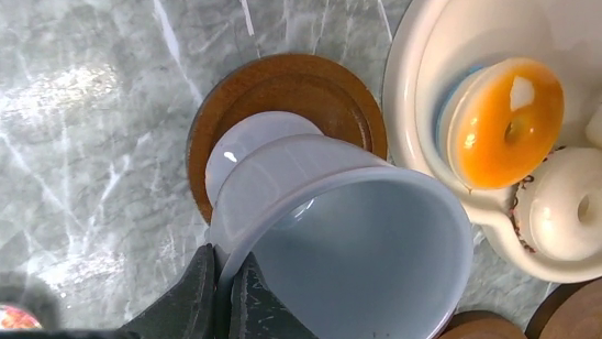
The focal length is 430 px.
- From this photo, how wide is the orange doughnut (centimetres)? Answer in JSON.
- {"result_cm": 6.8}
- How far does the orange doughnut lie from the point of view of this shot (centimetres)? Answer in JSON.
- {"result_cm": 21.1}
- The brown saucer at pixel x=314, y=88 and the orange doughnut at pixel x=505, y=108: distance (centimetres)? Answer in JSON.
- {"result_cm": 9.5}
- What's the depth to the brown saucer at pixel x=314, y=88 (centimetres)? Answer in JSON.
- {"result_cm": 21.6}
